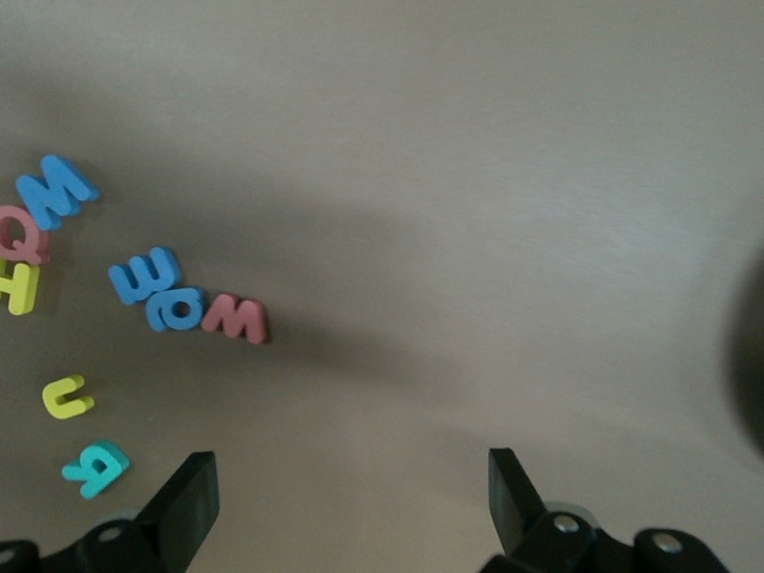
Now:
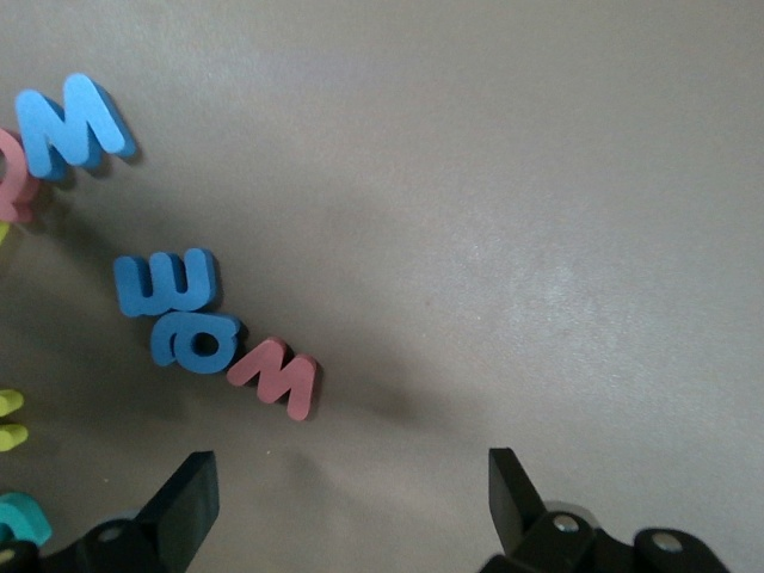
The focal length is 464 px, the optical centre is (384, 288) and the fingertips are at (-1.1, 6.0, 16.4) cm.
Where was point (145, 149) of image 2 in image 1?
[107, 192]
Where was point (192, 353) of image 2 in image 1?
[175, 318]
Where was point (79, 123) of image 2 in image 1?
[58, 187]
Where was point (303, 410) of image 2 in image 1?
[259, 336]
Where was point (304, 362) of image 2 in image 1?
[250, 303]
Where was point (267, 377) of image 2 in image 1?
[228, 320]
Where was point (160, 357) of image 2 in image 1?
[156, 326]
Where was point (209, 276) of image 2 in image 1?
[171, 263]
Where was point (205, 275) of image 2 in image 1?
[168, 262]
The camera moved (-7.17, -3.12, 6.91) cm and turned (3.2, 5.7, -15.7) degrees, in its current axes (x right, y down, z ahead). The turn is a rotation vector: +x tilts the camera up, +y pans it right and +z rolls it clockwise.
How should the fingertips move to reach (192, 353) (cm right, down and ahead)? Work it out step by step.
Same point in image 1: (175, 318)
Lens distortion: small
With the camera's turn undone = (175, 318) rotated by (-3.2, -5.7, 15.7) degrees = (113, 279)
Parallax in x = 113 - 192 = -79 px
Pixels from centre = 113 - 384 = -271 px
Depth = (focal length * move right - pixels from centre * move ahead) / parallax = (464 * (-7.17) - (-271) * 6.91) / (-79) = (-3326.88 - (-1872.61)) / (-79) = -1454.27 / (-79) = 18.4 cm
Right of the camera = (x - centre x) * depth / focal length = (192 - 384) * 18.4 / 464 = -7.6 cm
Down from the camera = (y - centre y) * depth / focal length = (353 - 288) * 18.4 / 464 = 2.6 cm
Offset = (right, down, depth) - fingertips = (-7.6, 2.6, 18.4) - (-1.1, 6.0, 16.4) = (-6.5, -3.4, 2.0) cm
Between the fingers? no
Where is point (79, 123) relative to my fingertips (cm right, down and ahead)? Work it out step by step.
Same point in image 1: (58, 187)
Lens distortion: small
With the camera's turn undone = (58, 187) rotated by (-3.2, -5.7, 15.7) degrees = (30, 112)
Parallax in x = 30 - 79 = -49 px
Pixels from centre = 30 - 384 = -354 px
Depth = (focal length * move right - pixels from centre * move ahead) / parallax = (464 * (-7.17) - (-354) * 6.91) / (-49) = (-3326.88 - (-2446.14)) / (-49) = -880.74 / (-49) = 18.0 cm
Right of the camera: about -12.0 cm
Down from the camera: about -6.5 cm
Offset = (right, down, depth) - fingertips = (-12.0, -6.5, 18.0) - (-1.1, 6.0, 16.4) = (-10.9, -12.5, 1.6) cm
Between the fingers? no
